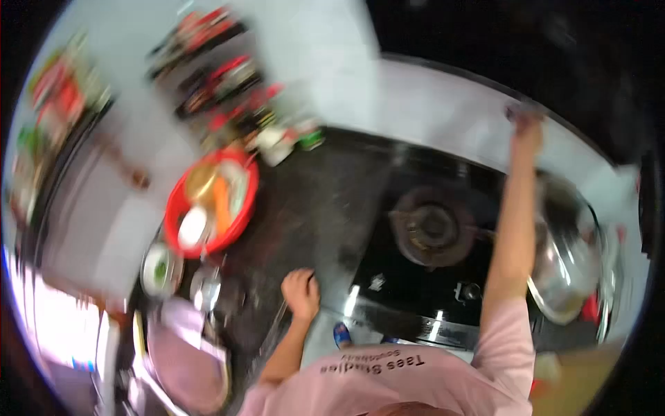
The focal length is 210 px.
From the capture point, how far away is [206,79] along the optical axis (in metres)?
0.523

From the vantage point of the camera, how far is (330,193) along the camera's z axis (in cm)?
69.8

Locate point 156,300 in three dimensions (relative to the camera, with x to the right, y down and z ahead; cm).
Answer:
(-58.0, 32.2, 48.4)

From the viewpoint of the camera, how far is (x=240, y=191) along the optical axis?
66.8 centimetres

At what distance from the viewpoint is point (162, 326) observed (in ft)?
1.615

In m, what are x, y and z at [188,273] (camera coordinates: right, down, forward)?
(-0.497, 0.242, 0.606)

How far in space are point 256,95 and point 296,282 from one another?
0.609m

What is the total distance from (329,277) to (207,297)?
1.120 ft

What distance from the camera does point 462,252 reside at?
49.0cm

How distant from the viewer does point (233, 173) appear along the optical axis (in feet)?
2.235

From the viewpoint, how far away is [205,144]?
68.7 cm

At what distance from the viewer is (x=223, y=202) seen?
62.9 cm

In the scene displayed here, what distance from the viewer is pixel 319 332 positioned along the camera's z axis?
1.128 m

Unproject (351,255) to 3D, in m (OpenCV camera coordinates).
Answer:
(0.059, 0.139, 0.571)
